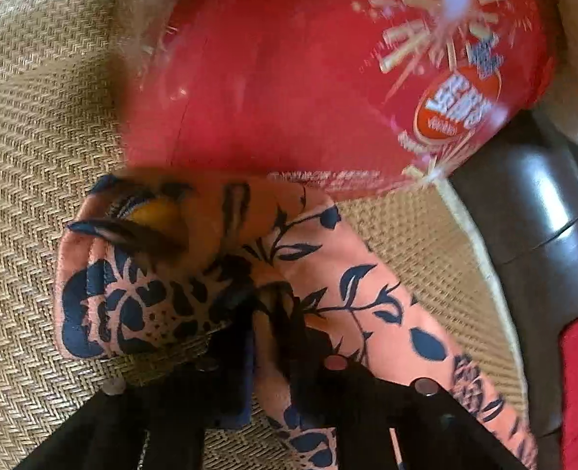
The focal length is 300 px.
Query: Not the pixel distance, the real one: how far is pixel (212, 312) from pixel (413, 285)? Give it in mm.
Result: 140 mm
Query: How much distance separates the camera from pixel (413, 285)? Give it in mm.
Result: 188 mm
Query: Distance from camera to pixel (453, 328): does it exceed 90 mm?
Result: yes
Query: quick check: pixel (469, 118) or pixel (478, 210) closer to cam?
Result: pixel (469, 118)
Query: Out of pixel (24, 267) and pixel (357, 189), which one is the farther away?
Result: pixel (357, 189)
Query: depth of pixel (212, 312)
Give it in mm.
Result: 105 mm
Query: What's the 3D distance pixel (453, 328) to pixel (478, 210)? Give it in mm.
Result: 172 mm
